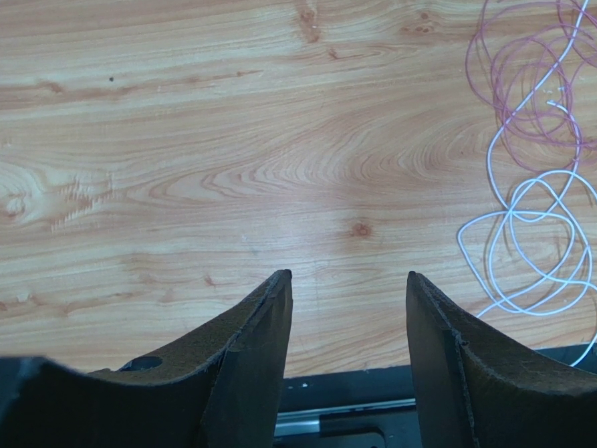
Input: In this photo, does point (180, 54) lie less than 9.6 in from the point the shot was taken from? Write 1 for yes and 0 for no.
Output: 0
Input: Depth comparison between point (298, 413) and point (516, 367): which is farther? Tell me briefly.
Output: Given point (298, 413) and point (516, 367), the farther one from the lens is point (298, 413).
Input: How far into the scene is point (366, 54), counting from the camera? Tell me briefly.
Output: Point (366, 54) has a depth from the camera of 13 in.
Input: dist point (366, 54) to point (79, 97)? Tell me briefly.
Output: The distance of point (366, 54) from point (79, 97) is about 9 in.
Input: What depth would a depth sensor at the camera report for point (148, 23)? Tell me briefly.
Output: Measured from the camera, point (148, 23) is 14 in away.
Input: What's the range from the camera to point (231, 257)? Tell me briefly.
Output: Measured from the camera, point (231, 257) is 14 in away.
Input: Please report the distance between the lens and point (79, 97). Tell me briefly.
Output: The estimated depth of point (79, 97) from the camera is 15 in.
